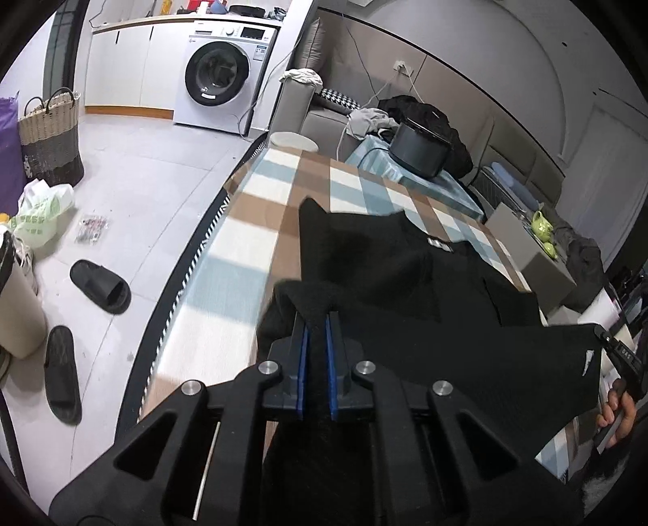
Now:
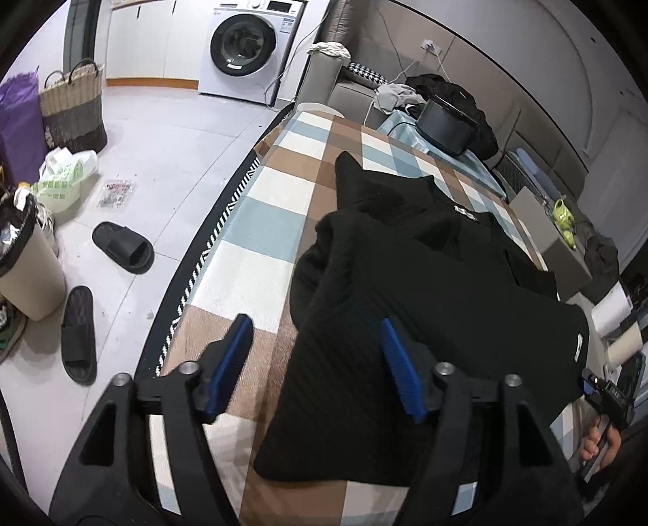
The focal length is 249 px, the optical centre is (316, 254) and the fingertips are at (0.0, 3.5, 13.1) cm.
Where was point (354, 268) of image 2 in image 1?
[311, 337]
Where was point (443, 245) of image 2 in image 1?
[414, 286]
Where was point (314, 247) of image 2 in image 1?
[273, 310]
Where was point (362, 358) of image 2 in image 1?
[320, 421]
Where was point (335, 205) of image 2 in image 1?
[299, 257]
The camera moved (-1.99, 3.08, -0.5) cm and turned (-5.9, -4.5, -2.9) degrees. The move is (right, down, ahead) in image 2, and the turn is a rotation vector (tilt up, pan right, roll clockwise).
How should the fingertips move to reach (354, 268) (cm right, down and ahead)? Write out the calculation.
Same point in image 1: (311, 337)
Lens distortion: small
Corrected for the turn = (311, 337) rotated by (5.9, 4.5, 2.9) degrees = (327, 310)
Shift in y = 310 - 268 = 42 px
Pixels from centre = 310 - 254 = 56 px
Depth = (focal length * move down - pixels from centre * move ahead) / shift = (249 * 3.08 - 56 * (-0.5)) / 42 = (766.92 - (-28)) / 42 = 794.92 / 42 = 18.9 cm
Right of the camera = (x - centre x) * depth / focal length = (354 - 316) * 18.9 / 249 = 2.9 cm
Down from the camera = (y - centre y) * depth / focal length = (268 - 254) * 18.9 / 249 = 1.1 cm
Offset = (right, down, depth) - fingertips = (2.9, 1.1, 18.9) - (0.0, 3.5, 13.1) = (2.9, -2.4, 5.8) cm
Between the fingers? no
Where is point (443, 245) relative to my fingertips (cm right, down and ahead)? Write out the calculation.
Same point in image 1: (414, 286)
Lens distortion: too large to triangulate
Estimated depth ≈ 31.9 cm
Right of the camera ≈ 18.0 cm
Down from the camera ≈ -1.2 cm
Offset = (right, down, depth) - fingertips = (18.0, -1.2, 31.9) - (0.0, 3.5, 13.1) = (18.0, -4.7, 18.8) cm
Between the fingers? no
